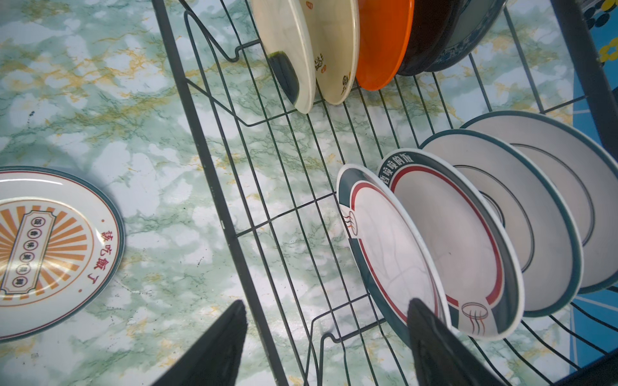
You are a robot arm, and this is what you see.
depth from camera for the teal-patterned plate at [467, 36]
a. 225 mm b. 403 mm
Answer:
a.
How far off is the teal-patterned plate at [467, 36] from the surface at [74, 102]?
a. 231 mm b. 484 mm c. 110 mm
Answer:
b.
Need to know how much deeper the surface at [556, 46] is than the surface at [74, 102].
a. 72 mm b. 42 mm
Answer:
a.
